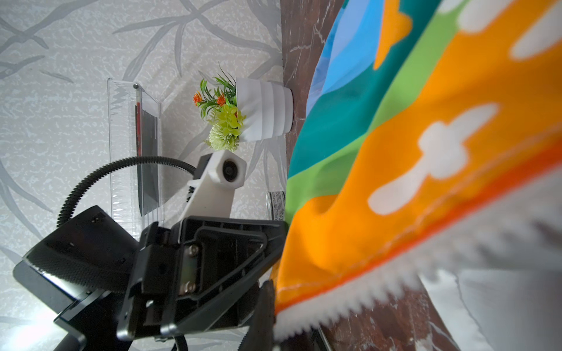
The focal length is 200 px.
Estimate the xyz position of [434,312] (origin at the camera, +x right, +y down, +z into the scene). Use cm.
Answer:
(9.6, 7.6, 11.8)

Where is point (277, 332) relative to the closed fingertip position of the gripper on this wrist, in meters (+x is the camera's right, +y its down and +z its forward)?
(0.002, -0.003, -0.030)

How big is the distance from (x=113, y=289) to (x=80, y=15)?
66.9 centimetres

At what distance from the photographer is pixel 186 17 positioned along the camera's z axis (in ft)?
1.74

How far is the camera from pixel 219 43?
1.785ft

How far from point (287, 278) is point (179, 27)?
2.162 ft

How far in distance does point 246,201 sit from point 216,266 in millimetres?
437

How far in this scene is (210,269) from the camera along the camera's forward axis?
129 millimetres

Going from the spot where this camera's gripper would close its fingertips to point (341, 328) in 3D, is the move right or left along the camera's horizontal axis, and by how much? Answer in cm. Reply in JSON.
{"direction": "right", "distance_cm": 8.4}

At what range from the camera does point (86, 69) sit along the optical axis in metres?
0.50

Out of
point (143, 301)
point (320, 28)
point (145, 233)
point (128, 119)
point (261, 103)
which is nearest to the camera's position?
point (143, 301)

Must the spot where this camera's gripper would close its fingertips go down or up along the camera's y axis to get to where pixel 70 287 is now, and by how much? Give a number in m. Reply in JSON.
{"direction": "down", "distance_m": 0.031}

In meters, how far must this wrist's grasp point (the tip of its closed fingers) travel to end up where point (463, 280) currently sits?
0.09

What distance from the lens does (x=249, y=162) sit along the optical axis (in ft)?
1.85

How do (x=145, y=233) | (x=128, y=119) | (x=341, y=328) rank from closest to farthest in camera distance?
(x=145, y=233) → (x=341, y=328) → (x=128, y=119)

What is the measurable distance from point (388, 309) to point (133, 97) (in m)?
0.53

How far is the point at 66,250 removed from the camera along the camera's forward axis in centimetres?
15.2

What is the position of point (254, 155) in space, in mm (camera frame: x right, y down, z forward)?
(-56, -57, 566)

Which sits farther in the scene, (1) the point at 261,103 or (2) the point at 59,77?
(2) the point at 59,77

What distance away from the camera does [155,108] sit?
50.3 centimetres

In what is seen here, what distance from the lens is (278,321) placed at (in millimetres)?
68

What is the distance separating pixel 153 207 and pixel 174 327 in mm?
455

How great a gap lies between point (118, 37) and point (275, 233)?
0.67 metres

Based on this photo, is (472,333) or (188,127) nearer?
(472,333)

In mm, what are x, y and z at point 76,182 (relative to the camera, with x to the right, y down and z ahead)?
(-503, 13, 503)

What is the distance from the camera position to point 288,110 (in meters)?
0.41

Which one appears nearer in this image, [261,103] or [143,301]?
[143,301]
